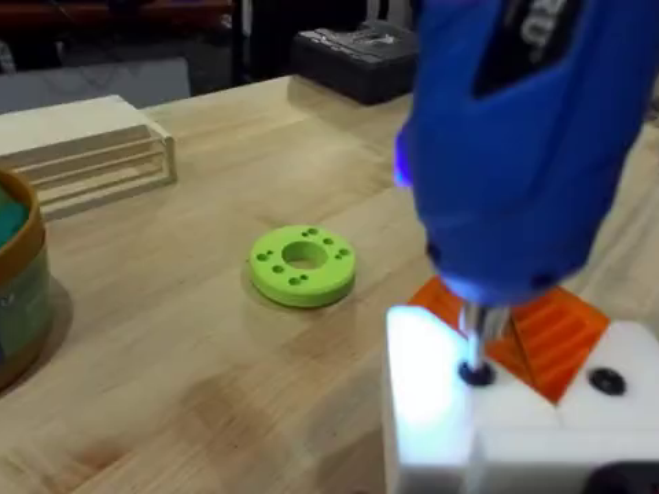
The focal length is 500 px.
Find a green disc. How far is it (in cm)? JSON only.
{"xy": [304, 260], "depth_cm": 43.6}
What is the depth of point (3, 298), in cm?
26.7
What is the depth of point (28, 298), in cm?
28.8
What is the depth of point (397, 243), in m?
0.481
